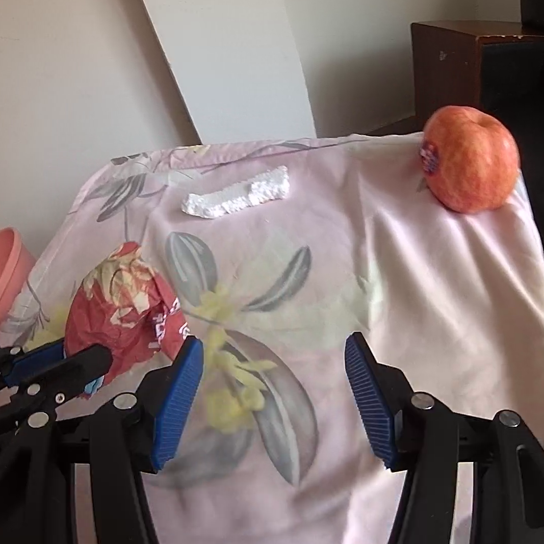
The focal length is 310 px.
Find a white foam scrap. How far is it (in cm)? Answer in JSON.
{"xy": [265, 186], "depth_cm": 26.6}
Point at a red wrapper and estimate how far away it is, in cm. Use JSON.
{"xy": [123, 306], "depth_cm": 13.5}
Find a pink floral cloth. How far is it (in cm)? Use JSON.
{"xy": [273, 493], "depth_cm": 12.5}
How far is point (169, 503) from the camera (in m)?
0.128
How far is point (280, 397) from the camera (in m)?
0.162
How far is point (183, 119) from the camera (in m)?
0.691
